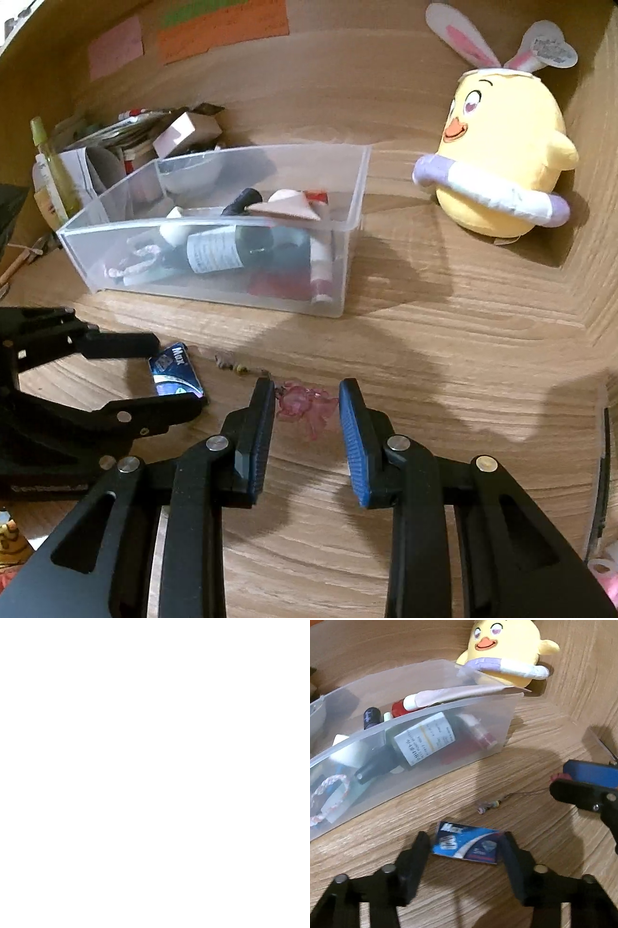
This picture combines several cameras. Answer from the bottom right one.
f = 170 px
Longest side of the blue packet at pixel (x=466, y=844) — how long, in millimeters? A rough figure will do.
46 mm.

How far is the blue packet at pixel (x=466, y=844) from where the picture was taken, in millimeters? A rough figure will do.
120 mm.

